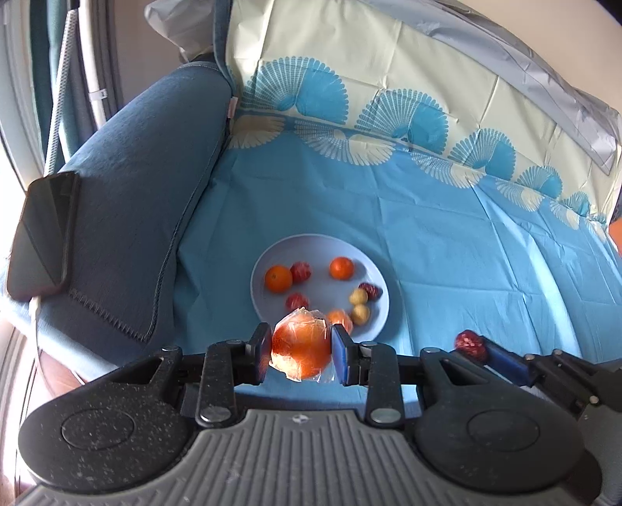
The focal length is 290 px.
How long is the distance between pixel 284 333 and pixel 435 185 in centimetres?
64.9

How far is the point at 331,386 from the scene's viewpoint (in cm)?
33.0

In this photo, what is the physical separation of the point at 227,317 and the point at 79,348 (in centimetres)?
19.1

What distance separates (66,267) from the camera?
0.625 ft

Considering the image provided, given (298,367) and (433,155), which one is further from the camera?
(433,155)

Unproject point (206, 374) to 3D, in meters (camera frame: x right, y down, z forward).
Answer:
(-0.028, 0.034, 0.077)

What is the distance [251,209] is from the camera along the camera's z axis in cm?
49.4

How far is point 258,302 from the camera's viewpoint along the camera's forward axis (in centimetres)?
36.2

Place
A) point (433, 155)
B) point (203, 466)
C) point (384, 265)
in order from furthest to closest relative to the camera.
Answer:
point (433, 155)
point (384, 265)
point (203, 466)

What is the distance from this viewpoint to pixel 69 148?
0.582 metres

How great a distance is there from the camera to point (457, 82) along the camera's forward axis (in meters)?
0.571

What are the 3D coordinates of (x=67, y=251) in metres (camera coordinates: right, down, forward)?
(-0.213, -0.008, 0.199)

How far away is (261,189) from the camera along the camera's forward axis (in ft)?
1.745

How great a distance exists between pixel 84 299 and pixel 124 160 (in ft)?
0.620

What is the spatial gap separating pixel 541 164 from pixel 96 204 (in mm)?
1147

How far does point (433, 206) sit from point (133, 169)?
58.1 cm

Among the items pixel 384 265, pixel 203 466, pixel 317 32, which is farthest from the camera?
pixel 317 32

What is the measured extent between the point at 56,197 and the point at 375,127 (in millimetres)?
691

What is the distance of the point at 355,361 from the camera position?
0.103m

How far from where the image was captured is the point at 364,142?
68.7 centimetres

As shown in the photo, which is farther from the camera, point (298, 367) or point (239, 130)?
point (239, 130)

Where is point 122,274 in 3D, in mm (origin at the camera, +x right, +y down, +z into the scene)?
(-184, 16, 255)

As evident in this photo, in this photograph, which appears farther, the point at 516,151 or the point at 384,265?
the point at 516,151
